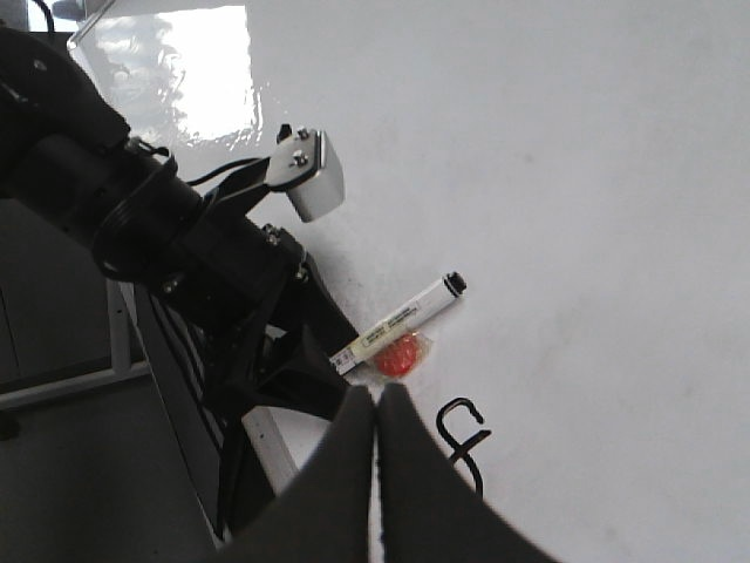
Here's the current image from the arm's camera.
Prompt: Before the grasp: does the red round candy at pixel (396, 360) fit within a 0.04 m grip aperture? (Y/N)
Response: Y.

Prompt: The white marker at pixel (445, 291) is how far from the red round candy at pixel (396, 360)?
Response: 0.053 m.

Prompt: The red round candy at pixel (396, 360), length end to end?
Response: 0.029 m.

